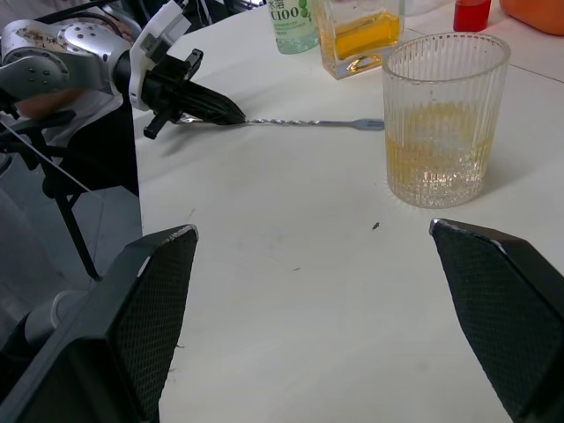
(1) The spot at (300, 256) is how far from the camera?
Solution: That's 23.8 cm.
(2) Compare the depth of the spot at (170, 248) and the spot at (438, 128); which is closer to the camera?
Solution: Closer: the spot at (170, 248)
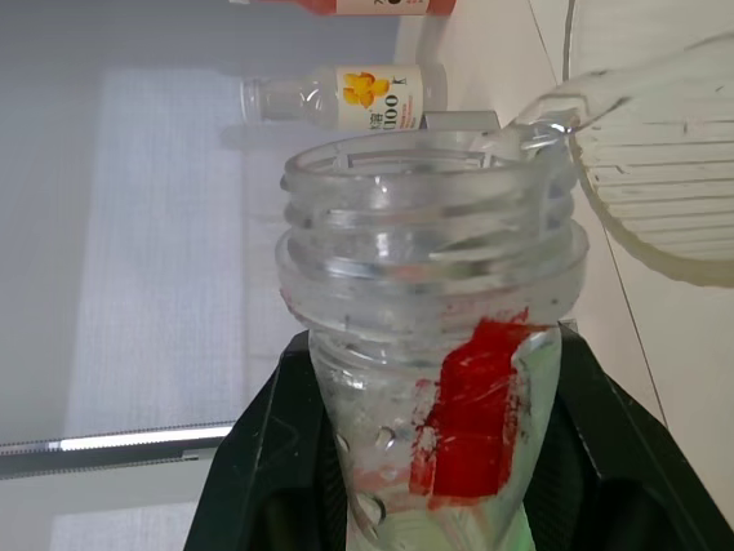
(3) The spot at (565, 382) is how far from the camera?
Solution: That's 6.7 cm.
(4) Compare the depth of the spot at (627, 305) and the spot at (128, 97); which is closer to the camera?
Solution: Closer: the spot at (627, 305)
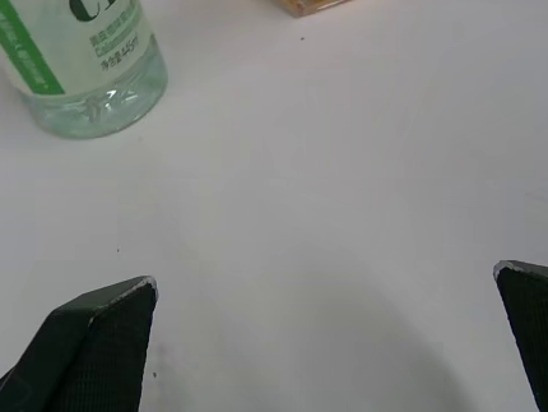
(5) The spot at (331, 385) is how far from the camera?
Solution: That's 13.3 cm.
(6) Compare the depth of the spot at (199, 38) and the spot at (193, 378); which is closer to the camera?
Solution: Closer: the spot at (193, 378)
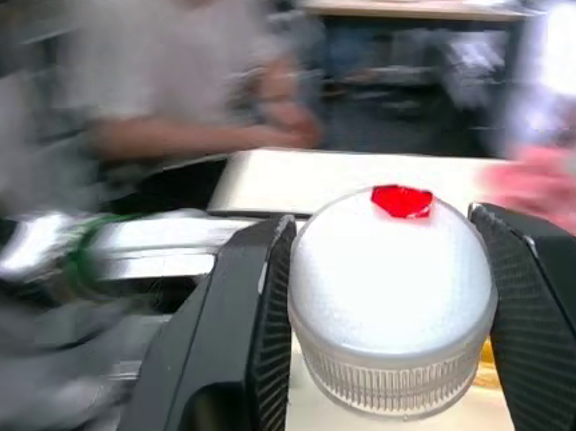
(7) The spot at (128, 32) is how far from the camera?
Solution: That's 89.6 cm.
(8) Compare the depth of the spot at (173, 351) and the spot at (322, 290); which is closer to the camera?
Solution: Closer: the spot at (173, 351)
